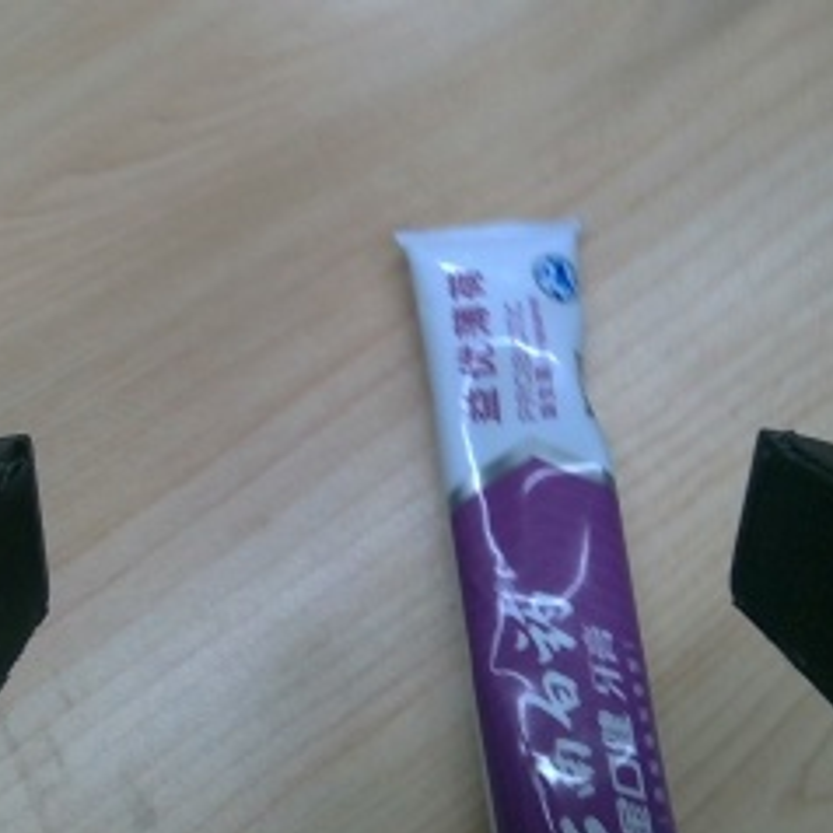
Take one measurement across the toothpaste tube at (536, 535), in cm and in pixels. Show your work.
Physical size ~ 3.4 cm
Edges: (456, 548), (619, 522)
Size in pixels = sqrt((619 - 456)**2 + (548 - 522)**2) = 165 px
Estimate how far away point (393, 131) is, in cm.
21.7
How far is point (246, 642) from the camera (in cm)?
17.6
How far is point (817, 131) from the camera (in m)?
0.196
